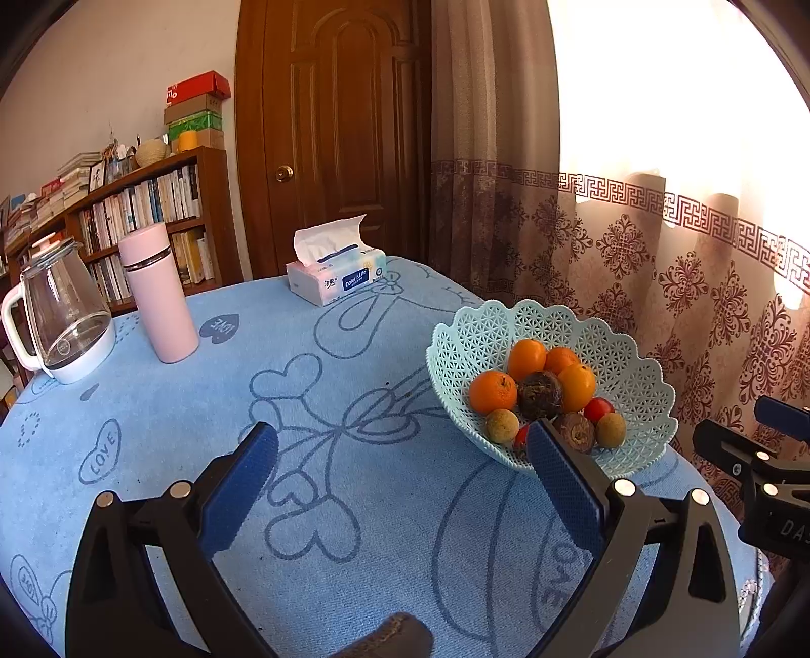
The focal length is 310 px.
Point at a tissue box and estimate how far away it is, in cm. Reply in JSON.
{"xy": [353, 268], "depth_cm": 42.4}
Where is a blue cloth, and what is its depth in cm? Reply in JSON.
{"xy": [380, 512], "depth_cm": 17.2}
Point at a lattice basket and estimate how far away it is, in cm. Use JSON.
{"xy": [482, 334], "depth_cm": 29.2}
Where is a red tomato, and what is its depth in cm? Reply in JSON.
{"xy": [597, 407], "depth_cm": 21.3}
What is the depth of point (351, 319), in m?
0.371
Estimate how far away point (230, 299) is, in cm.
43.1
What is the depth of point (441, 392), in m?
0.194
